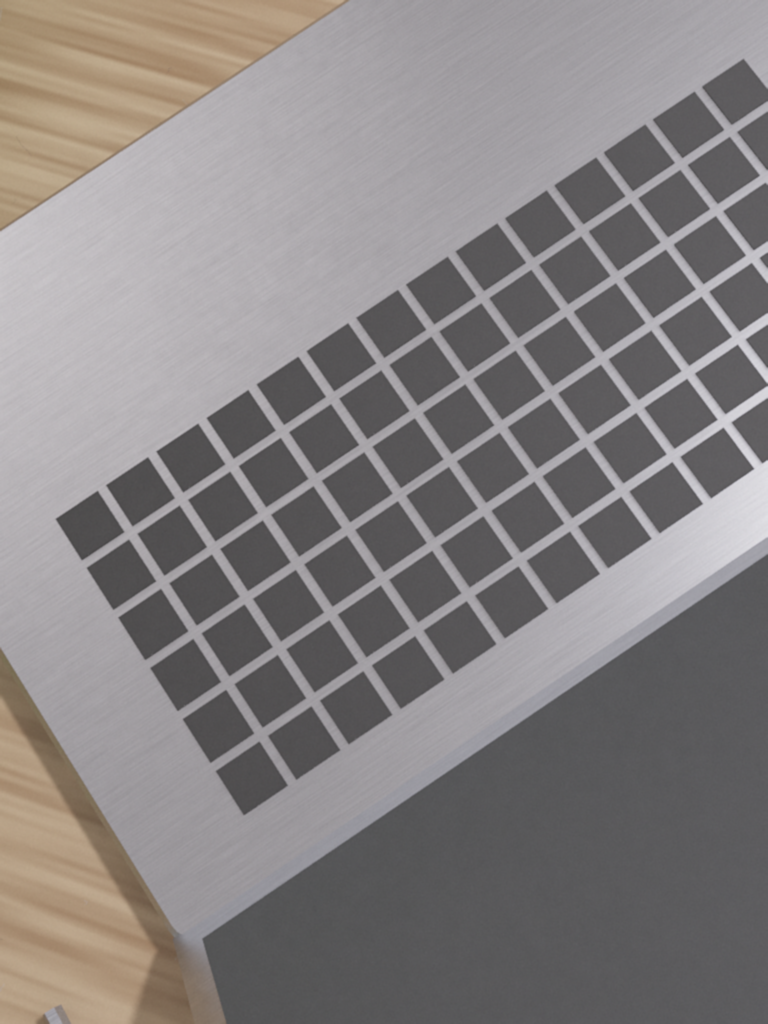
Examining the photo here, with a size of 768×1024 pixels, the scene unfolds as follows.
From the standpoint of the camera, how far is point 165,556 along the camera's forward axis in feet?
1.95

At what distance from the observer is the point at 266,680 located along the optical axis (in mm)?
583

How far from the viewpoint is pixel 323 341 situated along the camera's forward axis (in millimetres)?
605

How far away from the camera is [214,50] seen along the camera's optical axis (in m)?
0.64

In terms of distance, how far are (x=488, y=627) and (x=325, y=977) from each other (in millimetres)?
123

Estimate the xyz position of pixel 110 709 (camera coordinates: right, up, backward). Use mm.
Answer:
(-84, -61, -587)

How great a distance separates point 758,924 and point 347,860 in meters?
0.15

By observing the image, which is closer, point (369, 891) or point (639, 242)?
point (369, 891)

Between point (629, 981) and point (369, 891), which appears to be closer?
point (629, 981)

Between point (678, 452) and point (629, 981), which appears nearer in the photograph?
point (629, 981)

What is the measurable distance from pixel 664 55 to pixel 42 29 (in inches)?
8.29

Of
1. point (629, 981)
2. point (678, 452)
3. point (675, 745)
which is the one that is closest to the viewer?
point (629, 981)

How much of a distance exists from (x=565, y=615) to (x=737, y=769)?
0.342ft

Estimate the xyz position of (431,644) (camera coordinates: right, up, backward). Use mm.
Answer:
(14, -40, -582)

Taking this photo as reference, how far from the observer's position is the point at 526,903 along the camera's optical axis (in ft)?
1.60

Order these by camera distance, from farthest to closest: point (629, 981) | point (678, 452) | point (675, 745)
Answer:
1. point (678, 452)
2. point (675, 745)
3. point (629, 981)

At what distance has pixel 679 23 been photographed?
0.62 m

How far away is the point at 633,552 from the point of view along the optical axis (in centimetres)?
58.1

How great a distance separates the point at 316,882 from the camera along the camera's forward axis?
1.814 ft

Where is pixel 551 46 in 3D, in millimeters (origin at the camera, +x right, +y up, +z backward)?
(54, 151, -619)

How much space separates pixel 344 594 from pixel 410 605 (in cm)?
2.1

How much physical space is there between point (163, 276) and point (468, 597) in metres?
0.14

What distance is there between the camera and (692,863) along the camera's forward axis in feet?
1.53
